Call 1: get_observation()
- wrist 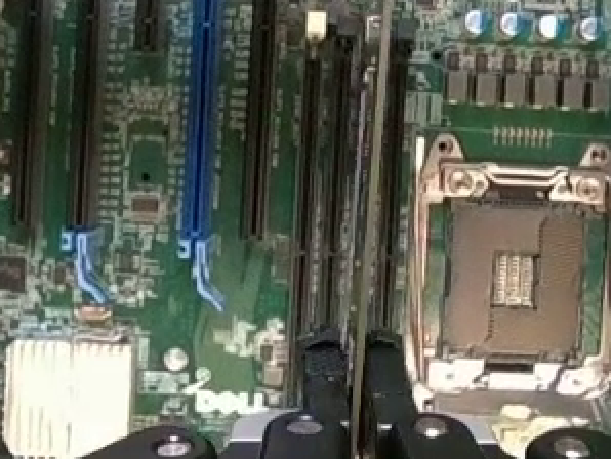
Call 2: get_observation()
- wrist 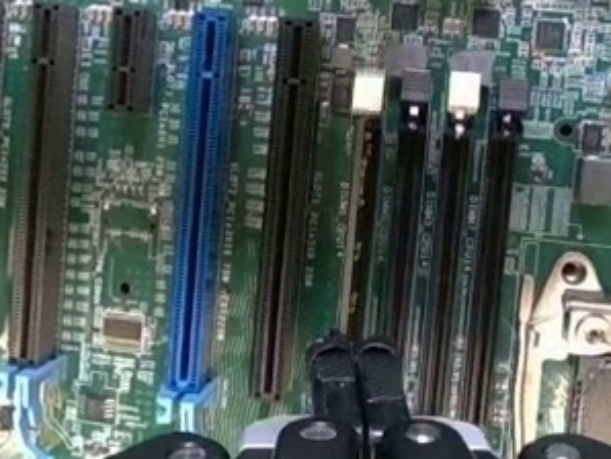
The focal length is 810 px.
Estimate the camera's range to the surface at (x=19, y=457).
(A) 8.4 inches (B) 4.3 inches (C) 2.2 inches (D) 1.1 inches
(A) 8.4 inches
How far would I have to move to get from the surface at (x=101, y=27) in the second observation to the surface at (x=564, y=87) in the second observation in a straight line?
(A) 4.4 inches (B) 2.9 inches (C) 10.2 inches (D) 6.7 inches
(A) 4.4 inches
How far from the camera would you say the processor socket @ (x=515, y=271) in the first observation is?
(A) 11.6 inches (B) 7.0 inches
(A) 11.6 inches
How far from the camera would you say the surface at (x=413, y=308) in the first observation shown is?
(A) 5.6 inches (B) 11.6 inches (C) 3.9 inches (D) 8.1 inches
(B) 11.6 inches
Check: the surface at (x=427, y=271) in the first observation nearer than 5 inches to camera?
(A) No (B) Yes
(A) No
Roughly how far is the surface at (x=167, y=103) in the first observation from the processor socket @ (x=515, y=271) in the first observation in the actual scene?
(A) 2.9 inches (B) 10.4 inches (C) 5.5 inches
(C) 5.5 inches
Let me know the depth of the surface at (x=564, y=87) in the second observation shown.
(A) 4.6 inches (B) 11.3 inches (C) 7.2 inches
(C) 7.2 inches
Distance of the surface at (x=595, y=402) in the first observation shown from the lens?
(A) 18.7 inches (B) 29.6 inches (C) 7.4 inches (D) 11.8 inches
(D) 11.8 inches
